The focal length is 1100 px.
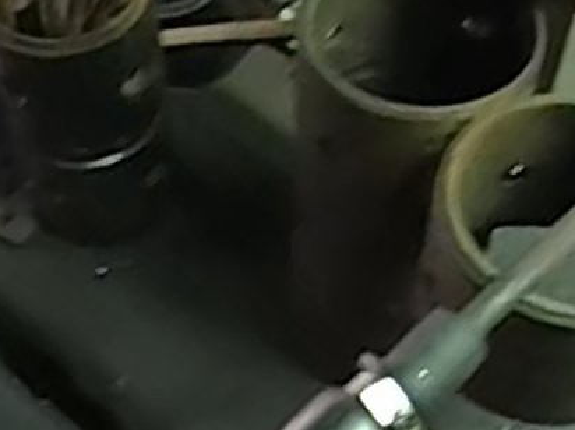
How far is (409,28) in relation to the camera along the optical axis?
45.0cm

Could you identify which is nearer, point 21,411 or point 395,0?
point 395,0

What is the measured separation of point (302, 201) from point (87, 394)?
193 millimetres

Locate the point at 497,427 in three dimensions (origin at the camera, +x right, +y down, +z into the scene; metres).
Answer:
(0.103, 0.105, 0.550)

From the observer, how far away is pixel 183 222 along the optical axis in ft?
1.991

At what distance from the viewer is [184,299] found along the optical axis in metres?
0.591

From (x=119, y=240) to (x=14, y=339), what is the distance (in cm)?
7.8

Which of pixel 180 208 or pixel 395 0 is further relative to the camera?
pixel 180 208

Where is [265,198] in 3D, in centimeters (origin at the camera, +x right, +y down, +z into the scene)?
(-1.2, -0.9, 58.8)

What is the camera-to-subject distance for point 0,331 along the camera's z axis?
0.600 m

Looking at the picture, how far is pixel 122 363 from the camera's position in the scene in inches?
23.09

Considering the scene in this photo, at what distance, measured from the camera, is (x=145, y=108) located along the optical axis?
0.525m

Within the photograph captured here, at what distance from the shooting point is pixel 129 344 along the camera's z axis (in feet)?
1.938

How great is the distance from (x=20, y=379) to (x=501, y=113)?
333mm

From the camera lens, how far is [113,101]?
50.6cm

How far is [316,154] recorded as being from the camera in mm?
424

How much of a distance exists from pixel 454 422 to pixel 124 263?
197mm

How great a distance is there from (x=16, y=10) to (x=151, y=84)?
0.074m

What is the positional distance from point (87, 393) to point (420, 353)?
1.024 feet

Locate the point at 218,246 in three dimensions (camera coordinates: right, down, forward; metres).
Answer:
(-0.038, 0.017, 0.595)
